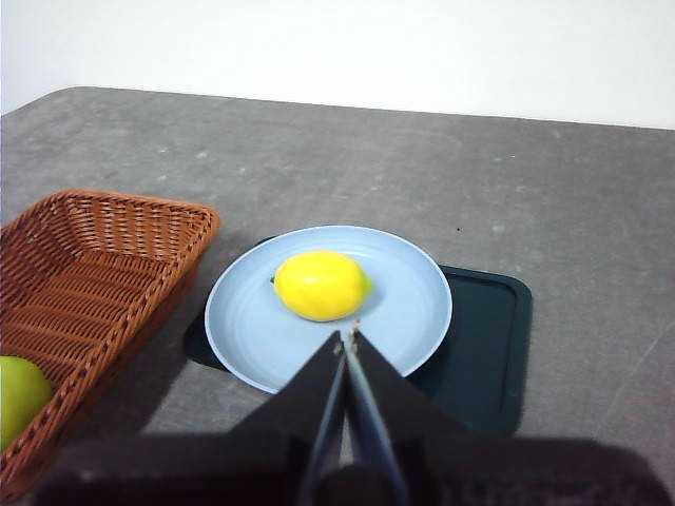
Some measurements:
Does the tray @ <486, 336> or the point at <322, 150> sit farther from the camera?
The point at <322, 150> is further away.
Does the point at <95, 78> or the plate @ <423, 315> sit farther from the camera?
The point at <95, 78> is further away.
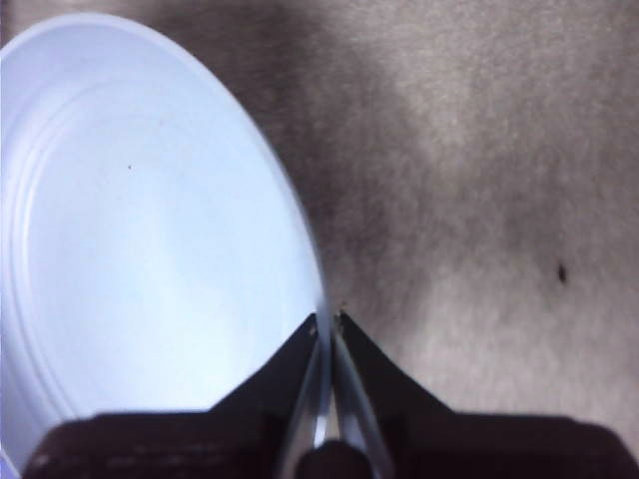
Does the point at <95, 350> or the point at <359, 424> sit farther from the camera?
The point at <95, 350> is further away.
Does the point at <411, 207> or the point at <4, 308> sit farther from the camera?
The point at <4, 308> is further away.
